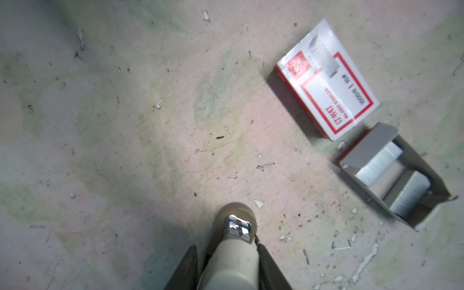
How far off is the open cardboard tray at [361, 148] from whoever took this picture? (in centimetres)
I'd say 9.7 centimetres.
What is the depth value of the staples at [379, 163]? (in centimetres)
It's about 10.0 centimetres away.
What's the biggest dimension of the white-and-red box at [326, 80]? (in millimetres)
It comes to about 52 millimetres.
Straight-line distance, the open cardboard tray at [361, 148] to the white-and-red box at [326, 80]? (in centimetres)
Estimated: 4.4 centimetres.
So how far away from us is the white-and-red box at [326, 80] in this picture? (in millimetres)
About 87 millimetres.
